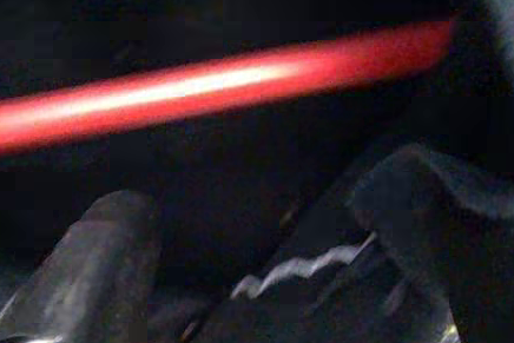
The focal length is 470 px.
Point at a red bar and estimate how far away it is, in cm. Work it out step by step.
Location: (113, 105)
Opposite edges: (143, 74), (153, 124)
Size in pixels = √((153 − 143)² + (124 − 74)²) = 51 px
Real size ≈ 1.1 cm
Distance = focal length × real size ÷ size in pixels = 470 × 1.1 ÷ 51 = 10.1 cm
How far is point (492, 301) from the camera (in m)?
0.071
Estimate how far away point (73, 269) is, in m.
0.064
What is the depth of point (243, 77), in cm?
10.5
